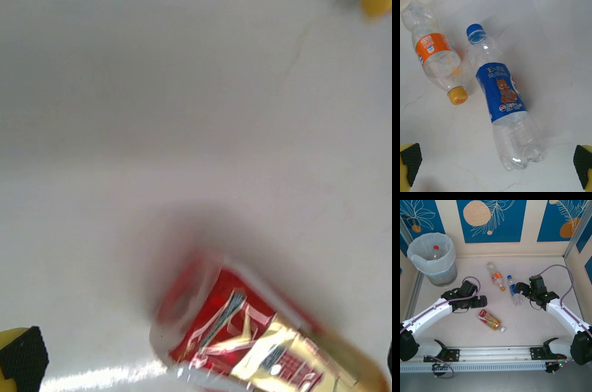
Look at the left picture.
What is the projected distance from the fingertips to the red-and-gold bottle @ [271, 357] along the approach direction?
2.4 in or so.
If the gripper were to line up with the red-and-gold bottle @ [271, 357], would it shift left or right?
Right, no doubt.
